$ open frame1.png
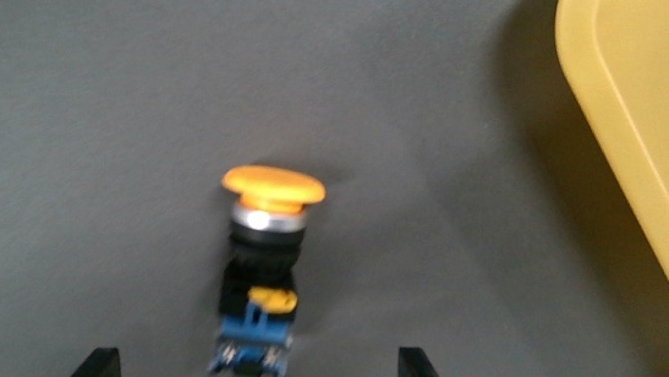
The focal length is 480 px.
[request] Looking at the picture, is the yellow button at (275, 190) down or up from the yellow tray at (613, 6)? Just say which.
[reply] down
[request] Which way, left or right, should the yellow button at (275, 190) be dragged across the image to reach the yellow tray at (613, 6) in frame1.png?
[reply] right
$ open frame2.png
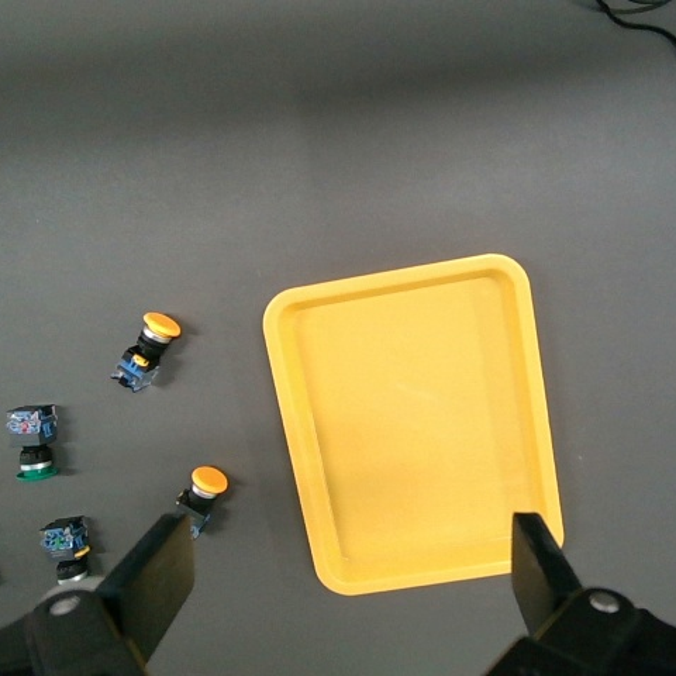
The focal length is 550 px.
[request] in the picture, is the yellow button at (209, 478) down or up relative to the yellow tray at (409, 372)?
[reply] down
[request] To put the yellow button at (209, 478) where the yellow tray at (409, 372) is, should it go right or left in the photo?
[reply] right
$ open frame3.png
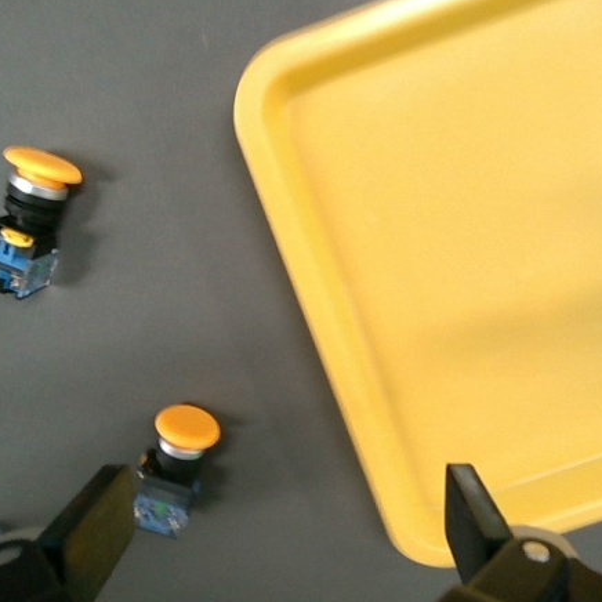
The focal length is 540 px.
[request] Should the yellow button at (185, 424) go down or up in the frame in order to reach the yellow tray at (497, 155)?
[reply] up
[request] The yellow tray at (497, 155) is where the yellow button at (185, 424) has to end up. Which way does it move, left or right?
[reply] right
